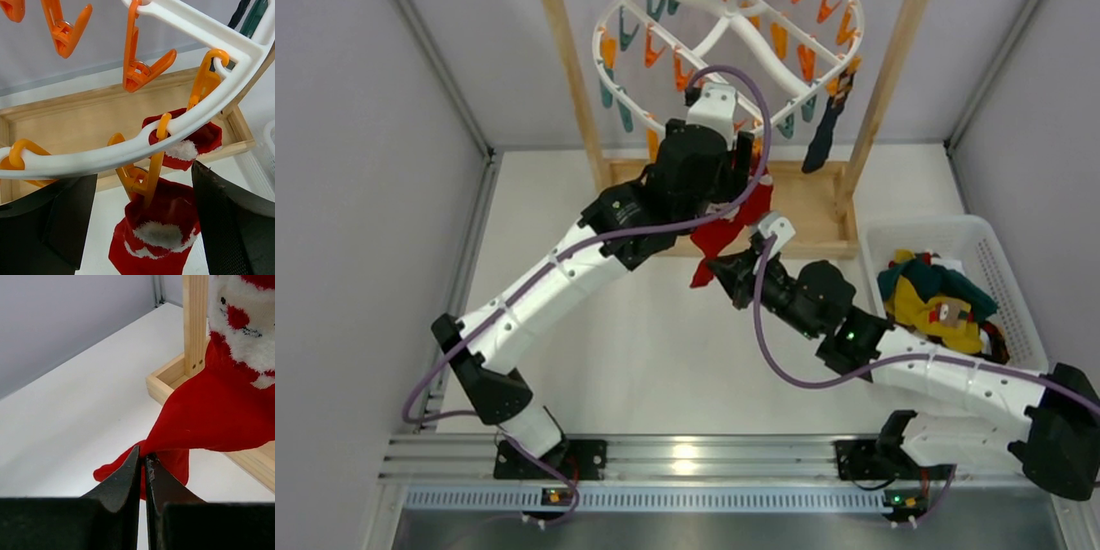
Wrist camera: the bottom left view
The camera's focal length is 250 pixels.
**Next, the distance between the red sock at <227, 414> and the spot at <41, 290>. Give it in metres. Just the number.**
0.644

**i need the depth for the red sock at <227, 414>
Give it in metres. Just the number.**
0.118

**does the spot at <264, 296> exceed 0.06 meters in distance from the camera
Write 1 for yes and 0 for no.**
1

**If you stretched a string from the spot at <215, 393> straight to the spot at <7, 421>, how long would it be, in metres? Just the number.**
0.551

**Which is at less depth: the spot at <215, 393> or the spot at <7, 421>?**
spot at <215, 393>

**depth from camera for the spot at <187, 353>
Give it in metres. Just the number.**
0.513

